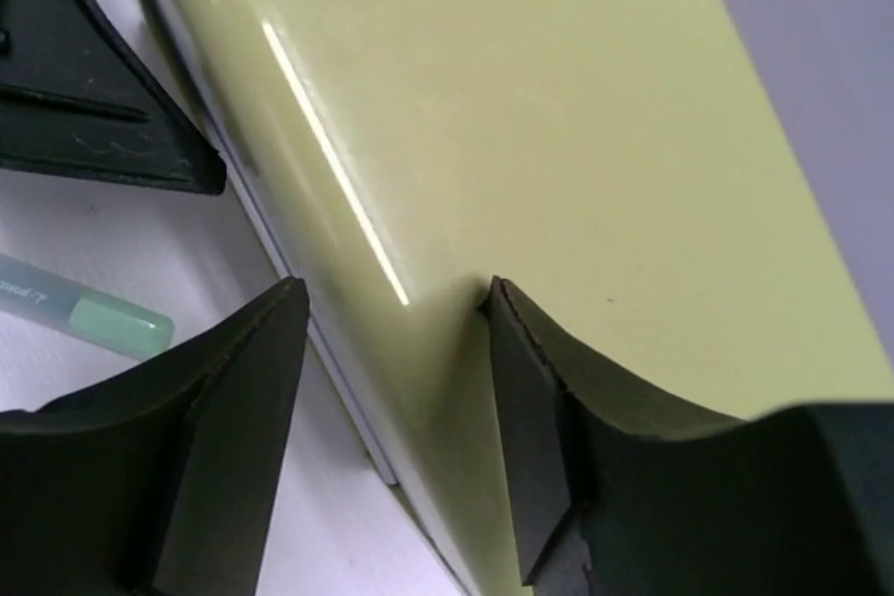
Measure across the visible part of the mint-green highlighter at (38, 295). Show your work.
True size ≈ 2.4 cm
Endpoints: (30, 319), (47, 273)
Apparent size = √((47 - 30)² + (319 - 273)²) = 49 px
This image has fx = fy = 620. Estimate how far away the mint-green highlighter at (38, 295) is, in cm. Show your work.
Distance = focal length × true size / apparent size = 620 × 2.4 / 49 = 30.4 cm
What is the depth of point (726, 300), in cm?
17.1
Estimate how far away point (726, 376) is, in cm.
16.9
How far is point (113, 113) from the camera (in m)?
0.20
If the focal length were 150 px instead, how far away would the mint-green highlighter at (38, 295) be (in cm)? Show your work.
Distance = focal length × true size / apparent size = 150 × 2.4 / 49 = 7.3 cm
